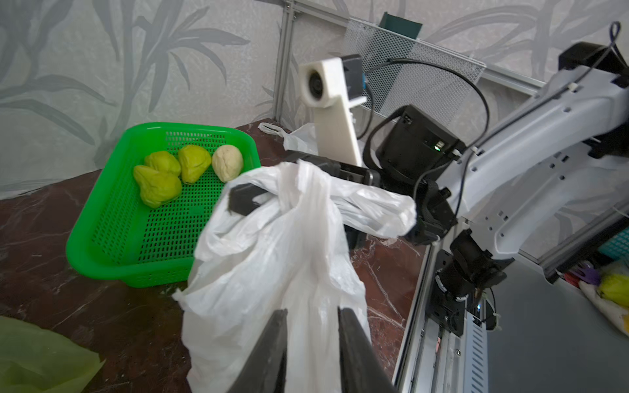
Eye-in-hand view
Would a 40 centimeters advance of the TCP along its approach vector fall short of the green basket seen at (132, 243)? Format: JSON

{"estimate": false}

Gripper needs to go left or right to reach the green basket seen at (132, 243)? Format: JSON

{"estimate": "left"}

